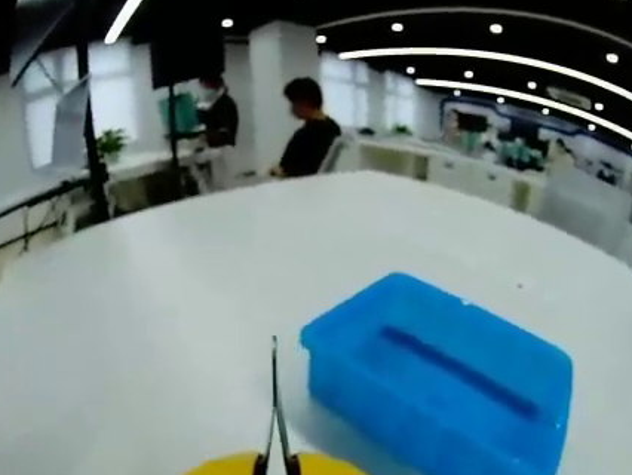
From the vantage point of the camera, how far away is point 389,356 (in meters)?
0.237

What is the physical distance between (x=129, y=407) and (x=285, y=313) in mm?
166

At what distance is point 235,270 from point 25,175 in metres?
4.342

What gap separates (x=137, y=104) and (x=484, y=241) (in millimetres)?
4196

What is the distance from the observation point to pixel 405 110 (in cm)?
576.2

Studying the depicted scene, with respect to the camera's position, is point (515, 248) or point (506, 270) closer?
point (506, 270)

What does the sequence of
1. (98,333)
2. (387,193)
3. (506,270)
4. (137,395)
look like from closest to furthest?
(137,395)
(98,333)
(506,270)
(387,193)

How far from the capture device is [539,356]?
179mm

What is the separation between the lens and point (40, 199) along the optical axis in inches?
19.22

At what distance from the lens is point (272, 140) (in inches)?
156.10

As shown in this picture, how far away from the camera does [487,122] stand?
4.198 meters

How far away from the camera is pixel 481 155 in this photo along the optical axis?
4633 millimetres

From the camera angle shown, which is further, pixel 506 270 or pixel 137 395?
pixel 506 270

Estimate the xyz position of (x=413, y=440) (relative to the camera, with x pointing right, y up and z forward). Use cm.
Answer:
(5.7, -10.5, 13.8)

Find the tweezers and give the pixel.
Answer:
[276,410]

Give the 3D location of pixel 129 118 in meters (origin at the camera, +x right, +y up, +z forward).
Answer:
(-2.274, 1.665, 3.335)

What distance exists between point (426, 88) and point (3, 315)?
6.992 m

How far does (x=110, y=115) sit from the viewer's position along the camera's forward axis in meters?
3.156
